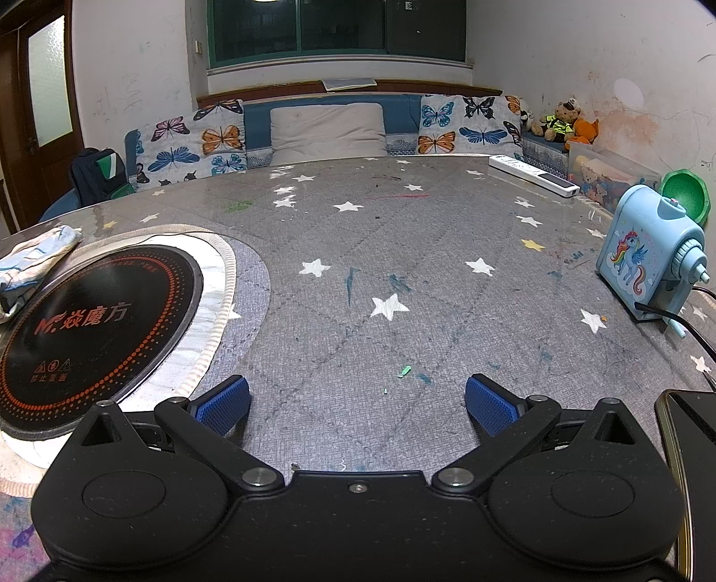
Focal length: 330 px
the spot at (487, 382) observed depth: 5 inches
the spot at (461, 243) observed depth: 11 inches
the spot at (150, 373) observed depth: 6 inches
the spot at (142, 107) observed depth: 55 inches
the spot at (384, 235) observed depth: 11 inches
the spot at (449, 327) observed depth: 8 inches
